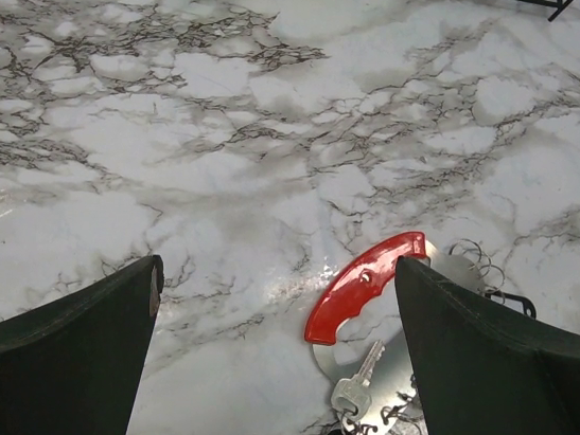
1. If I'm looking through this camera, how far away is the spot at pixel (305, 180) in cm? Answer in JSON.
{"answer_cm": 30.7}
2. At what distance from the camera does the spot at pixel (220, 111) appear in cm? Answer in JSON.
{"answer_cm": 30.9}
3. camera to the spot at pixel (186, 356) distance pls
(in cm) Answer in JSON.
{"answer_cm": 25.0}
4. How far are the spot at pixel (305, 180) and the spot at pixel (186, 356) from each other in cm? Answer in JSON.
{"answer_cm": 14.5}
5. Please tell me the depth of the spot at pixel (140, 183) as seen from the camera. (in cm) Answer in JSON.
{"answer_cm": 27.8}
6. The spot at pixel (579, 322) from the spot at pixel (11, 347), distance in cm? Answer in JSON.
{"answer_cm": 37.7}
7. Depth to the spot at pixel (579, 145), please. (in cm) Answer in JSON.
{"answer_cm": 38.5}
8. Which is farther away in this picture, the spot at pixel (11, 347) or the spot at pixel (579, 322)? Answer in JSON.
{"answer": "spot at pixel (579, 322)"}
